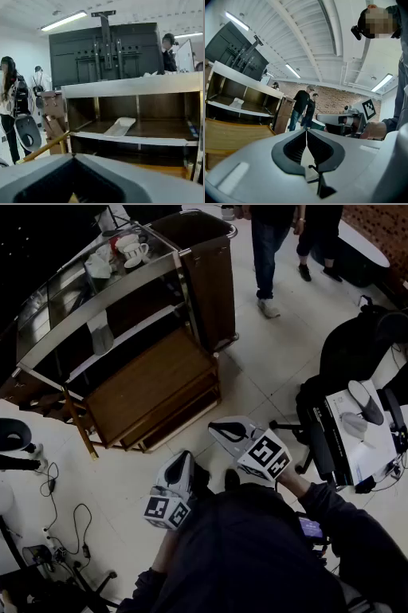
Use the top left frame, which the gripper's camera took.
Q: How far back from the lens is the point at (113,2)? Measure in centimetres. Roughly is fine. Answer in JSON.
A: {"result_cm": 278}
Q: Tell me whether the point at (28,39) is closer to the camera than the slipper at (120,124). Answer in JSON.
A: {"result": false}
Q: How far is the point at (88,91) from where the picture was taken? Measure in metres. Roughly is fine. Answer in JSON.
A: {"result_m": 0.75}
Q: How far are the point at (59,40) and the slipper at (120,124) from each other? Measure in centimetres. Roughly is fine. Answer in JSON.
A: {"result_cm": 107}
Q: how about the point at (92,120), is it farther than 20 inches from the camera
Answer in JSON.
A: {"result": true}
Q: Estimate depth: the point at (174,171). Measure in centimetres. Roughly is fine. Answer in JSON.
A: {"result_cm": 59}
